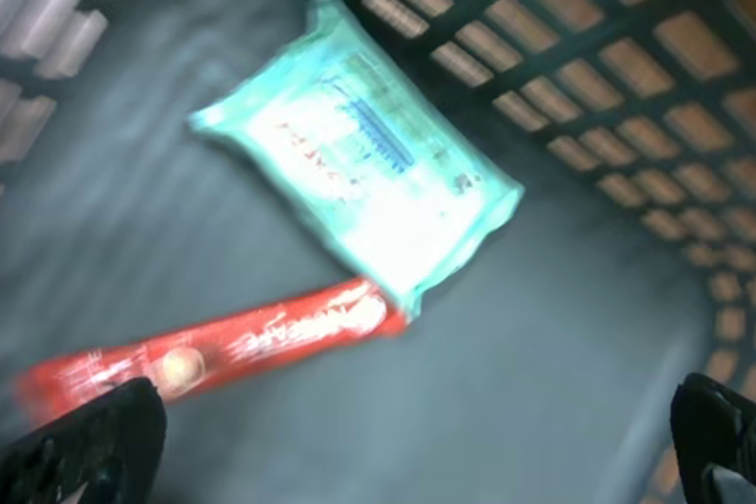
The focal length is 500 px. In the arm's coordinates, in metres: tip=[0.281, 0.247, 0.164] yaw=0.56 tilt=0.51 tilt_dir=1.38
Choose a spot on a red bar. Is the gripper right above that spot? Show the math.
Red bar: pixel (221, 343)
Spot straight below the gripper: (306, 274)
Offset right in the picture ≈ -0.038 m
Offset up in the picture ≈ -0.026 m
Picture right, in the arm's axes = (cos(yaw), sin(yaw)) = (cos(0.56), sin(0.56)) = (0.847, 0.531)
Picture up, in the arm's axes = (-sin(yaw), cos(yaw)) = (-0.531, 0.847)
Move = offset right × picture right + offset up × picture up = -0.038 × (0.847, 0.531) + (-0.026) × (-0.531, 0.847) = (-0.018, -0.042) m
Target = tip + move = (0.281, 0.247) + (-0.018, -0.042) = (0.263, 0.205) m
Length of the move = √((-0.018)² + (-0.042)²) = 0.046 m
Lined up (within 0.02 m)? 0.046 ≥ 0.02, so no
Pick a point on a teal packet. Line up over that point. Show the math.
Teal packet: pixel (358, 169)
Spot straight below the gripper: (306, 274)
Offset right in the picture ≈ 0.018 m
Offset up in the picture ≈ 0.049 m
Picture right, in the arm's axes = (cos(yaw), sin(yaw)) = (cos(0.56), sin(0.56)) = (0.847, 0.531)
Picture up, in the arm's axes = (-sin(yaw), cos(yaw)) = (-0.531, 0.847)
Move = offset right × picture right + offset up × picture up = 0.018 × (0.847, 0.531) + 0.049 × (-0.531, 0.847) = (-0.011, 0.051) m
Target = tip + move = (0.281, 0.247) + (-0.011, 0.051) = (0.270, 0.298) m
Length of the move = √((-0.011)² + 0.051²) = 0.052 m
Lined up to begin with (within 0.02 m)? 0.052 ≥ 0.02, so no
